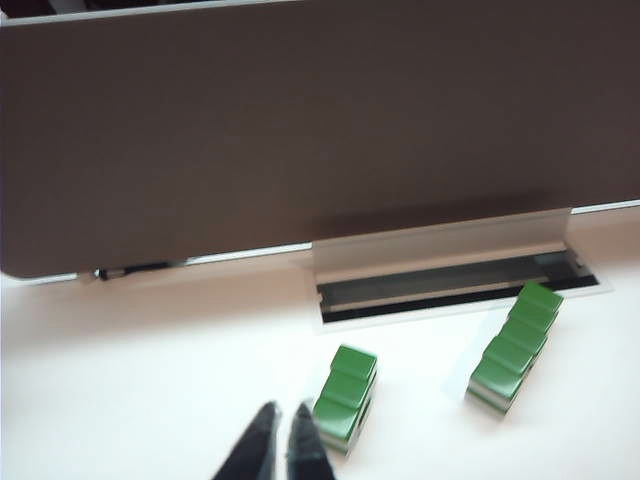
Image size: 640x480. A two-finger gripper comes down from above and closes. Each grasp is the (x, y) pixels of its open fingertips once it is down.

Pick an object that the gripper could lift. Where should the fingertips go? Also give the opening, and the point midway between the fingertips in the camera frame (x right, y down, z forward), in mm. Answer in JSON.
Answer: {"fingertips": [[316, 395], [376, 413]], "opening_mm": 67, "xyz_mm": [18, 173, 481]}

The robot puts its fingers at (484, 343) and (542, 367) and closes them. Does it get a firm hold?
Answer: Yes

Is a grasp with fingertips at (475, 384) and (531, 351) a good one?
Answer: No

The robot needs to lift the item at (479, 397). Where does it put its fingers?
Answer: [[488, 337], [545, 367]]

